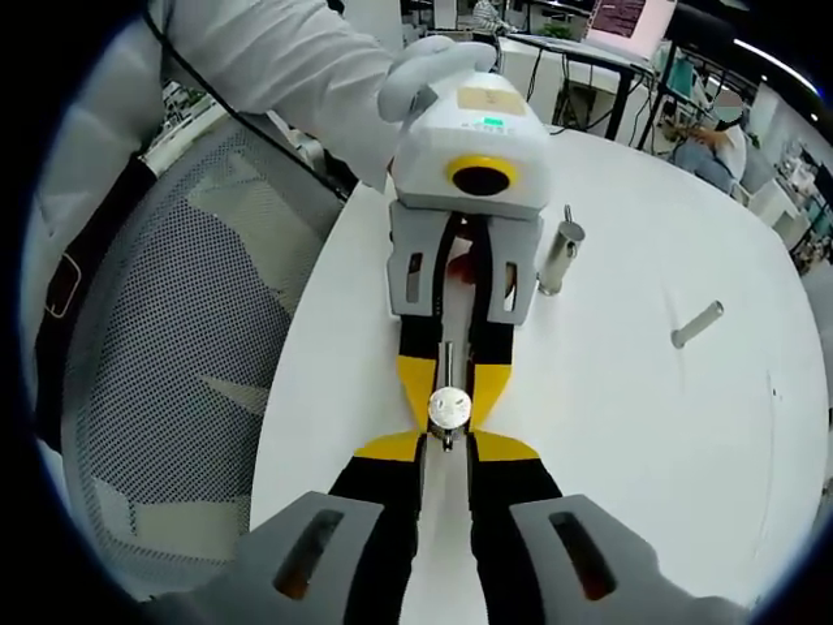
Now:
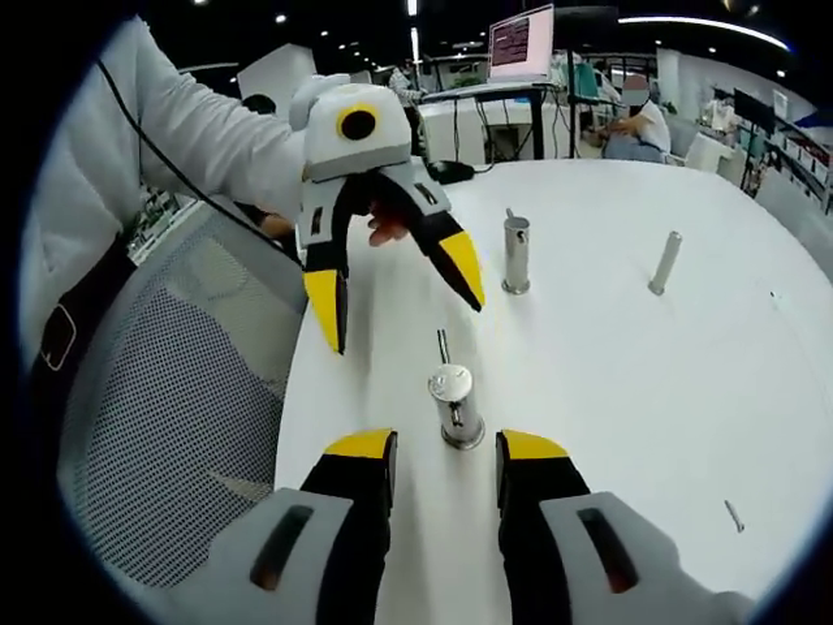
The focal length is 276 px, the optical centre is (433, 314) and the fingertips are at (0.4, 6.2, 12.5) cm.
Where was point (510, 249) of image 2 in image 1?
[556, 252]
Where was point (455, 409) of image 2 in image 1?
[448, 432]
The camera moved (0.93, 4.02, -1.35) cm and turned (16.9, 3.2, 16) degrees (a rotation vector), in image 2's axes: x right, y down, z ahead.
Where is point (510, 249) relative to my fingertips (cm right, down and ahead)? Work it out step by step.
Match in image 1: (556, 252)
Lens distortion: small
Without the rotation = (556, 252) rotated by (-16.9, -3.2, -16) degrees = (524, 306)
Disparity in y = 306 - 249 = 57 px
Pixels from centre = 306 - 314 = -8 px
Depth = (focal length * move down - pixels from centre * move ahead) / disparity = (276 * 4.02 - (-8) * (-1.35)) / 57 = (1109.52 - 10.8) / 57 = 1098.72 / 57 = 19.3 cm
Right of the camera ≈ 5.7 cm
Down from the camera ≈ -4.7 cm
Offset = (right, down, depth) - fingertips = (5.7, -4.7, 19.3) - (0.4, 6.2, 12.5) = (5.3, -10.9, 6.8) cm
Between the fingers? no
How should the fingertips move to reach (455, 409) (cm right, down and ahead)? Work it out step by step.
Match in image 1: (448, 432)
Lens distortion: small
Without the rotation = (448, 432) rotated by (-16.9, -3.2, -16) degrees = (485, 535)
Disparity in y = 535 - 409 = 126 px
Pixels from centre = 535 - 314 = 221 px
Depth = (focal length * move down - pixels from centre * move ahead) / disparity = (276 * 4.02 - 221 * (-1.35)) / 126 = (1109.52 - (-298.35)) / 126 = 1407.87 / 126 = 11.2 cm
Right of the camera ≈ 0.9 cm
Down from the camera ≈ 4.1 cm
Offset = (right, down, depth) - fingertips = (0.9, 4.1, 11.2) - (0.4, 6.2, 12.5) = (0.5, -2.1, -1.3) cm
Between the fingers? no
